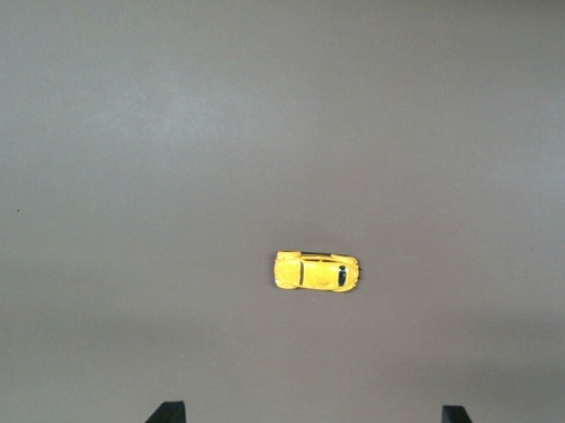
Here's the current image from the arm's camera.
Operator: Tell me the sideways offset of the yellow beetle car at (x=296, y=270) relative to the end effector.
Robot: I'd say 4.6cm to the left.
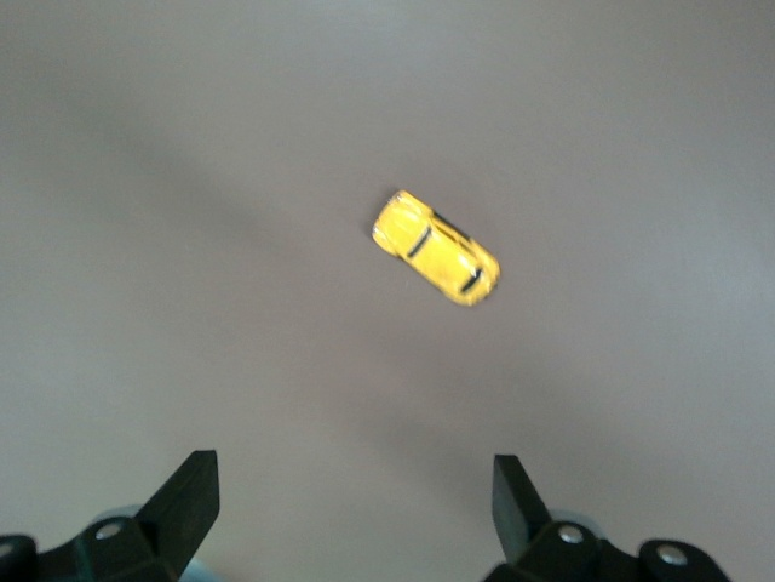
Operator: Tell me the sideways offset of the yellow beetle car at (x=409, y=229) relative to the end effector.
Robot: I'd say 2.7cm to the right.
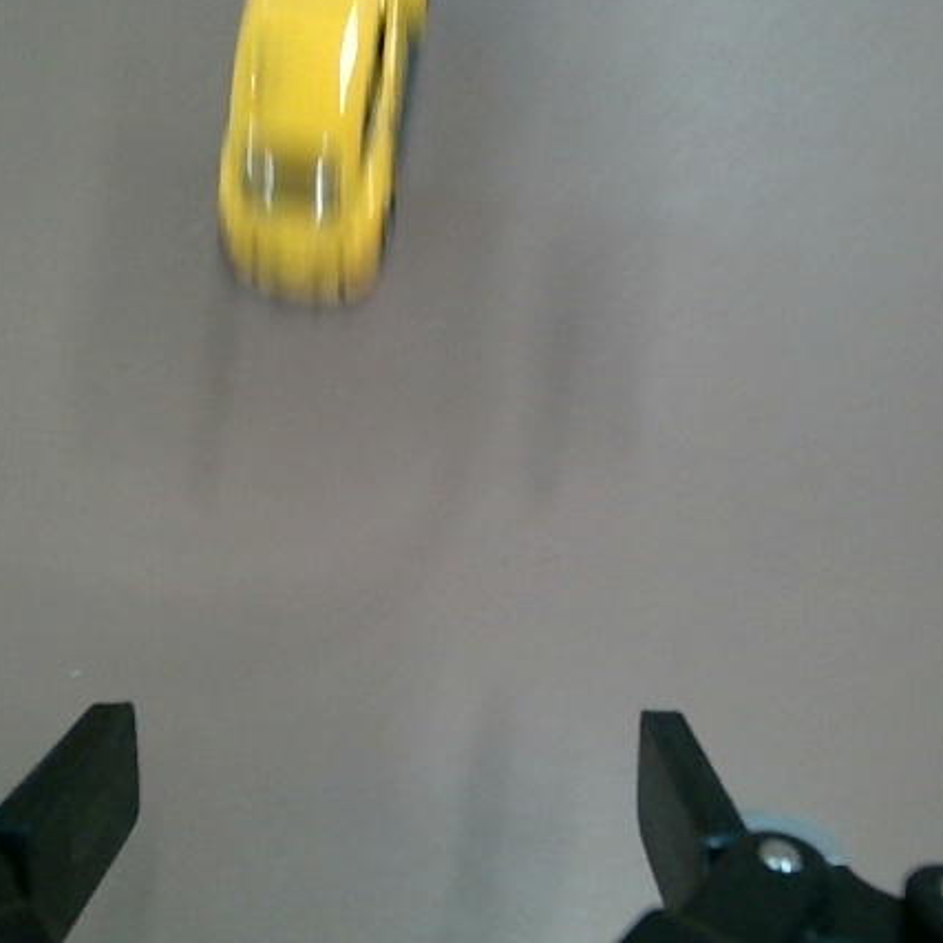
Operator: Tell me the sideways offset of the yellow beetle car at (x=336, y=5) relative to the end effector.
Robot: I'd say 1.5cm to the left.
